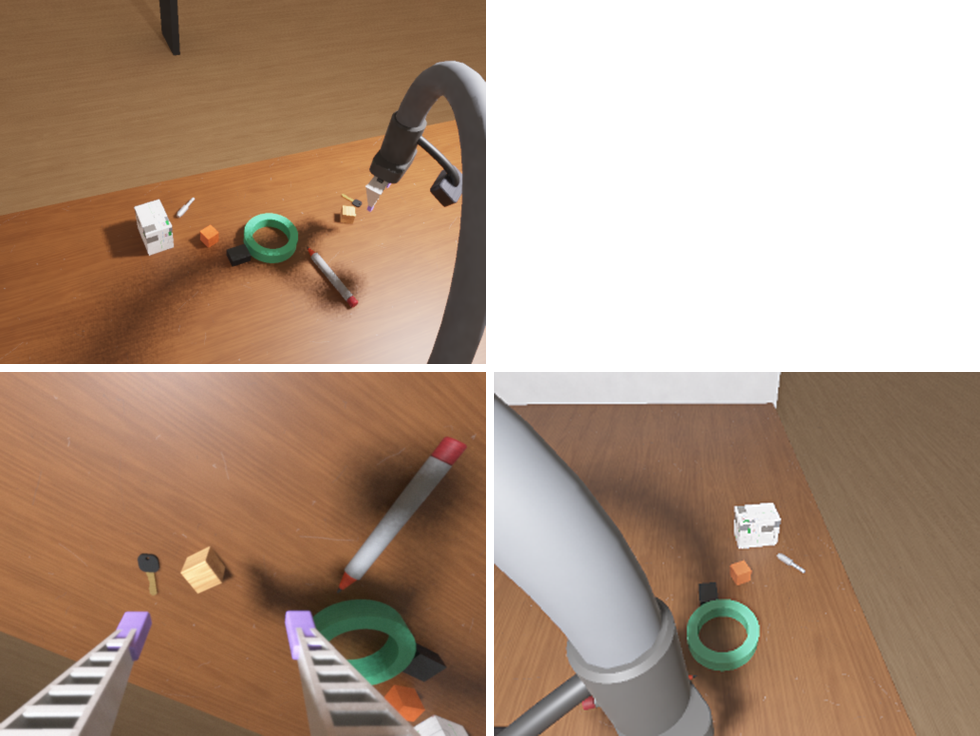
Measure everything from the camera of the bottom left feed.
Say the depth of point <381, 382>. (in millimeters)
182 mm
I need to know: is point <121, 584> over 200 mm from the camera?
yep
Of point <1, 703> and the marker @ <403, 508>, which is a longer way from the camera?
point <1, 703>
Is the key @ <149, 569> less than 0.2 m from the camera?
nope
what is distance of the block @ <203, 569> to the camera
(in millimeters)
237 mm
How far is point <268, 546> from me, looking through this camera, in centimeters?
25.1 cm
